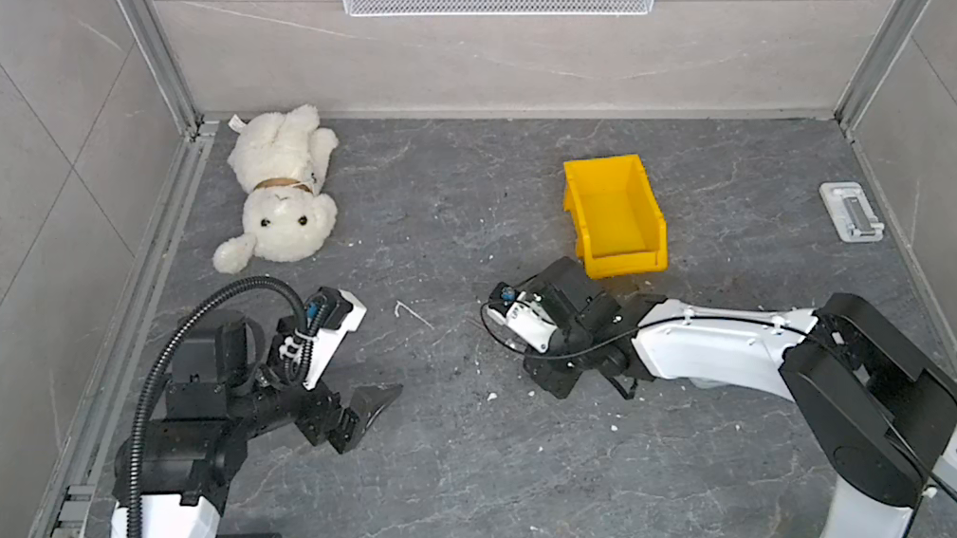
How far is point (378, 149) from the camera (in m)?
1.198
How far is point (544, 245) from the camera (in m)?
1.064
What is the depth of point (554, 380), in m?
0.834
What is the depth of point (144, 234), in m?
1.138
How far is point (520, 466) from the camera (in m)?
0.853
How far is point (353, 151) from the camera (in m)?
1.191
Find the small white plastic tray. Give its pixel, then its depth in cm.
(846, 203), 109.7 cm
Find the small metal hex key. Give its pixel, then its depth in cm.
(414, 313), 98.8 cm
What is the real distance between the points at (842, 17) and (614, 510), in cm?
83.1
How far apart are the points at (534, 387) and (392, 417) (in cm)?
19.0
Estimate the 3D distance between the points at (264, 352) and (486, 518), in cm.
36.7
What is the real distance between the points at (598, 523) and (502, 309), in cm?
27.1
